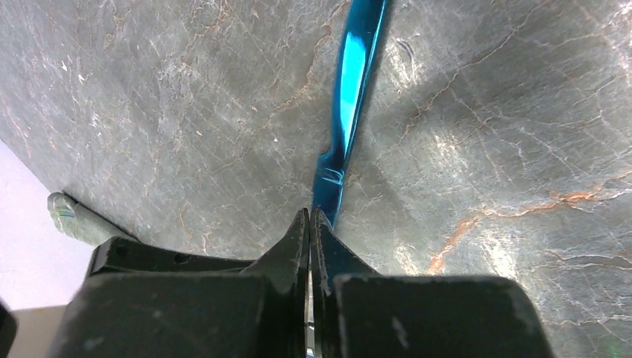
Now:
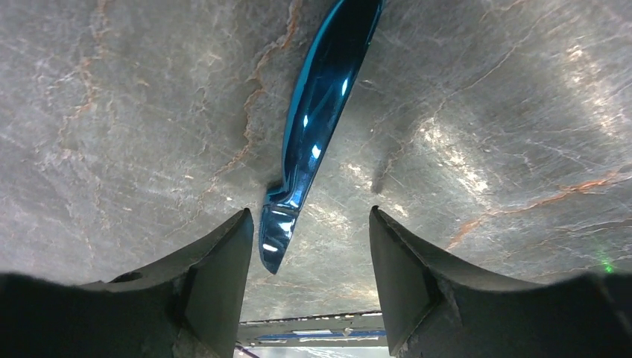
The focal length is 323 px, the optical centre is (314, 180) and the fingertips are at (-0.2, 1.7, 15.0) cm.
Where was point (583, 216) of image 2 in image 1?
[573, 240]
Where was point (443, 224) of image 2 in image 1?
[442, 217]
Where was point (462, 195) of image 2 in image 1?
[462, 181]
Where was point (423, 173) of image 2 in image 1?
[432, 147]
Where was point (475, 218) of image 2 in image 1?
[471, 216]
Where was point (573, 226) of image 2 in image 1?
[563, 252]
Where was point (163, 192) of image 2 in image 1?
[231, 120]
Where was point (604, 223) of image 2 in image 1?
[593, 256]
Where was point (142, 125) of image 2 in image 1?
[241, 51]
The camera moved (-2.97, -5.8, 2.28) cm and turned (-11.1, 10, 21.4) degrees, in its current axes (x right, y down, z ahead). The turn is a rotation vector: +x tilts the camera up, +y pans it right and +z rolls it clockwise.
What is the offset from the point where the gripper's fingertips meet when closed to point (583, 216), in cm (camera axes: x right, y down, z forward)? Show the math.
Match in image 1: (573, 240)
Lens distortion: small
Without the rotation = (573, 240) rotated by (11.1, -10, -21.4) degrees = (486, 96)
Shift in y = 96 - 216 = -120 px
Pixels from centre = 96 - 180 = -84 px
Depth = (focal length · move down - pixels from centre · move ahead) / shift = (323 · (-5.8) - (-84) · 2.28) / (-120) = (-1873.4 - (-191.52)) / (-120) = -1681.88 / (-120) = 14.0 cm
Right of the camera = (x - centre x) · depth / focal length = (583 - 314) · 14.0 / 323 = 11.7 cm
Down from the camera = (y - centre y) · depth / focal length = (216 - 180) · 14.0 / 323 = 1.6 cm
Offset = (right, down, depth) - fingertips = (11.7, 1.6, 14.0) - (-0.2, 1.7, 15.0) = (11.9, -0.1, -1.0) cm
Between the fingers? no
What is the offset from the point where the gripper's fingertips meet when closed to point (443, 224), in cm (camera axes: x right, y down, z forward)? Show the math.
Match in image 1: (442, 217)
Lens distortion: small
Without the rotation = (442, 217) rotated by (11.1, -10, -21.4) degrees = (375, 118)
Shift in y = 118 - 224 = -106 px
Pixels from centre = 118 - 180 = -62 px
Depth = (focal length · move down - pixels from centre · move ahead) / shift = (323 · (-5.8) - (-62) · 2.28) / (-106) = (-1873.4 - (-141.36)) / (-106) = -1732.04 / (-106) = 16.3 cm
Right of the camera = (x - centre x) · depth / focal length = (443 - 314) · 16.3 / 323 = 6.5 cm
Down from the camera = (y - centre y) · depth / focal length = (224 - 180) · 16.3 / 323 = 2.2 cm
Offset = (right, down, depth) - fingertips = (6.5, 2.2, 16.3) - (-0.2, 1.7, 15.0) = (6.7, 0.5, 1.3) cm
Between the fingers? no
